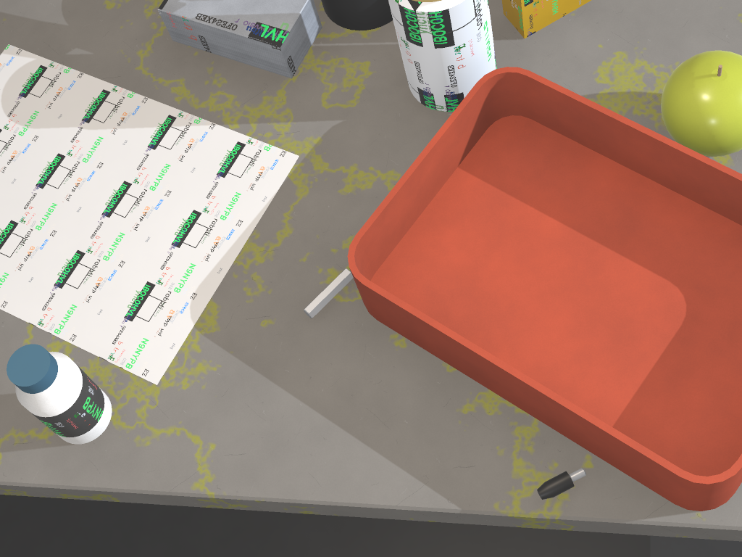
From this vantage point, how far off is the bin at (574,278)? 33.7 inches
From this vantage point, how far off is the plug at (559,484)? 30.9 inches
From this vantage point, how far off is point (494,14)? 38.4 inches
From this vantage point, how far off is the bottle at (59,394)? 31.7 inches
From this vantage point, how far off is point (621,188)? 34.7 inches
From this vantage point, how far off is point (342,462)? 32.6 inches
